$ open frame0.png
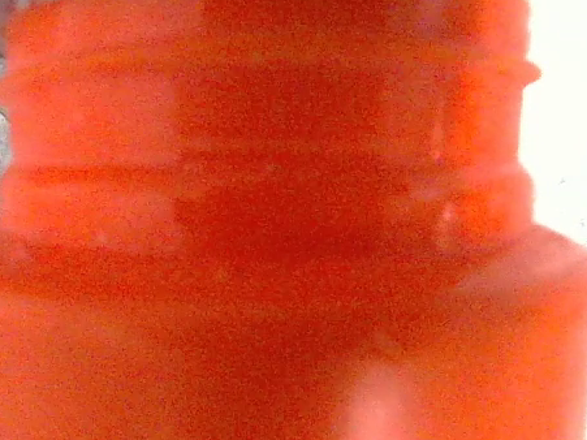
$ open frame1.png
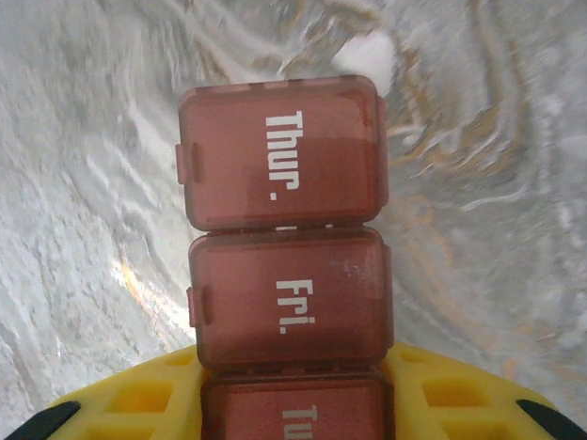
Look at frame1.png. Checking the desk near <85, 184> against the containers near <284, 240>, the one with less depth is the containers.
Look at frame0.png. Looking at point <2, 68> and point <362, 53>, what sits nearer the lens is point <362, 53>.
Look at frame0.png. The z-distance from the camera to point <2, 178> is ninety-four millimetres.
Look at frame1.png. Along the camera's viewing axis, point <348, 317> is seventy-one millimetres out.
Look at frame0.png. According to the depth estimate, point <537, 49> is eighty-three millimetres from the camera.
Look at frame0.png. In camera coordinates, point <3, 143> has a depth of ninety-one millimetres.
